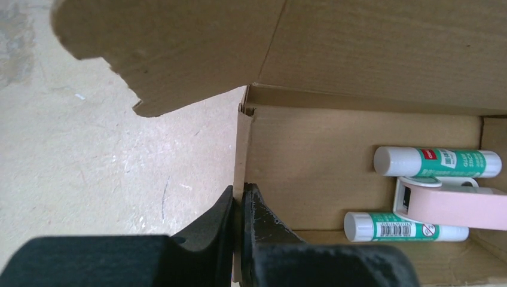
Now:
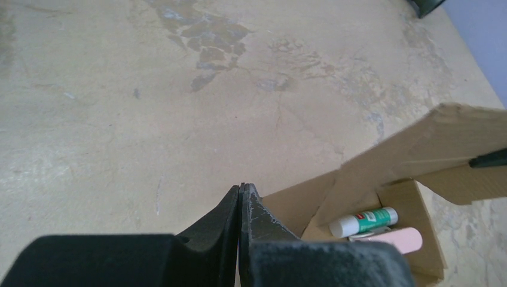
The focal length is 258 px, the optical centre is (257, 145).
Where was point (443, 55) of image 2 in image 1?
out of view
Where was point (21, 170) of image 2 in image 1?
[42, 175]
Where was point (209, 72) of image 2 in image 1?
hidden
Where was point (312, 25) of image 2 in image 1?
out of view
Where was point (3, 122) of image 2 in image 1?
[28, 129]
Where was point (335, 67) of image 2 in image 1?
hidden
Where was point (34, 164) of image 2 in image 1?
[52, 170]
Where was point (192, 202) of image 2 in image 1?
[201, 209]
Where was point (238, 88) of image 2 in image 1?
hidden
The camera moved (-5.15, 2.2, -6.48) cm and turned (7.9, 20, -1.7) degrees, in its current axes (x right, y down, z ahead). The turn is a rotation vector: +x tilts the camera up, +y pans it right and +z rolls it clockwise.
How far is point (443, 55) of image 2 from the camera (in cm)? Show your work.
Same point in image 1: out of view, so can't triangulate
Estimated depth ~ 47.3 cm
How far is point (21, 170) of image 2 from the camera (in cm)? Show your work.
Same point in image 1: (42, 175)
Lens distortion: small
Corrected for the turn = (42, 175) rotated by (-7.9, -20, 1.7) degrees = (-203, 227)
Shift in x = -203 - 21 = -224 px
Pixels from centre = -203 - 257 = -460 px
Depth = (focal length * move right - pixels from centre * move ahead) / shift = (258 * (-5.15) - (-460) * (-6.48)) / (-224) = (-1328.7 - 2980.8) / (-224) = -4309.5 / (-224) = 19.2 cm
